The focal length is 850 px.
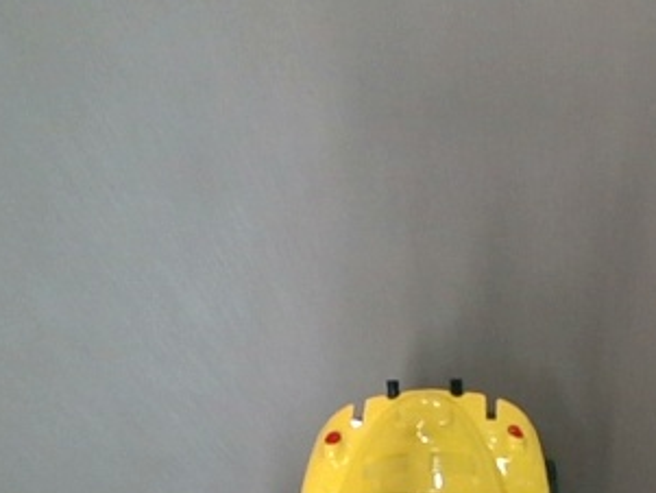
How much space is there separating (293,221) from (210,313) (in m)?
0.030

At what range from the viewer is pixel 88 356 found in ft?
0.706

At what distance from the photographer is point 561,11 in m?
0.212

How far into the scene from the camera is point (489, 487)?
13.9cm

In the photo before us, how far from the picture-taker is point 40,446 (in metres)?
0.215

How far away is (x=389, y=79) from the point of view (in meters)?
0.214

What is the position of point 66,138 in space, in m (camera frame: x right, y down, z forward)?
(-0.060, -0.025, 0.218)

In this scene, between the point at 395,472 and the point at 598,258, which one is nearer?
the point at 395,472

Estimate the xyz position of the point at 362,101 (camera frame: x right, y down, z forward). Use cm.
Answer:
(0.9, -3.5, 21.4)

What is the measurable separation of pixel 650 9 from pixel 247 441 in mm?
148

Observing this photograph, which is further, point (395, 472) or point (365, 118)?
point (365, 118)

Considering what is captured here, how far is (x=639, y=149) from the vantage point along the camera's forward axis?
209mm

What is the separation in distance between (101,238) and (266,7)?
6.8 centimetres

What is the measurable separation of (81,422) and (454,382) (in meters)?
0.101

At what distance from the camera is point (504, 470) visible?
145mm

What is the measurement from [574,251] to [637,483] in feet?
0.204

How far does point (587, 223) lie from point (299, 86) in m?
0.078

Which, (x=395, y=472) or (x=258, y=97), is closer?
(x=395, y=472)

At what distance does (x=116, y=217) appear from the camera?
0.217 m

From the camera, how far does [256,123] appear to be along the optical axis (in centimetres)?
21.5

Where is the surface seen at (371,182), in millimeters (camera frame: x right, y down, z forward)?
(11, -16, 213)
